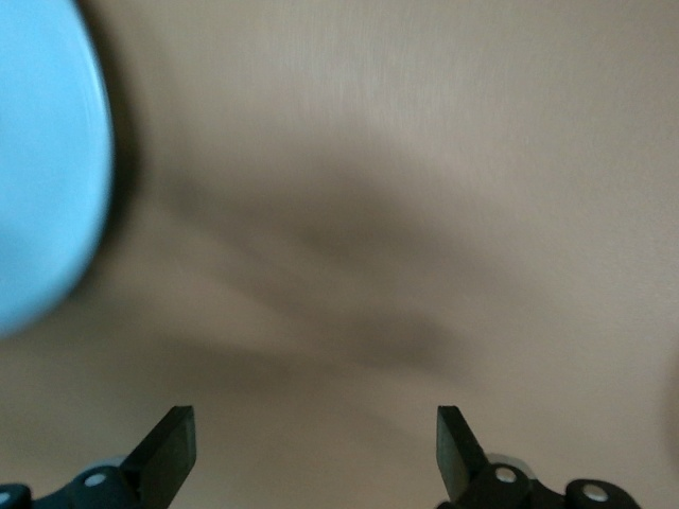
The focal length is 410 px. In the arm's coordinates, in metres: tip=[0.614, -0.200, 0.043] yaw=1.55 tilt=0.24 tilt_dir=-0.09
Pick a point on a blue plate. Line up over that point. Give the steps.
Blue plate: pixel (55, 113)
Where the gripper would land: (324, 347)
Offset right in the picture ≈ -0.111 m
Offset up in the picture ≈ 0.116 m
Picture right, in the arm's axes = (cos(yaw), sin(yaw)) = (cos(1.55), sin(1.55)) = (0.021, 1.000)
Picture up, in the arm's axes = (-sin(yaw), cos(yaw)) = (-1.000, 0.021)
Move = offset right × picture right + offset up × picture up = -0.111 × (0.021, 1.000) + 0.116 × (-1.000, 0.021) = (-0.118, -0.109) m
Goal = tip + move = (0.614, -0.200) + (-0.118, -0.109) = (0.496, -0.309) m
Length of the move = √((-0.118)² + (-0.109)²) = 0.161 m
Lined up before moving (within 0.02 m)? 0.161 ≥ 0.02, so no
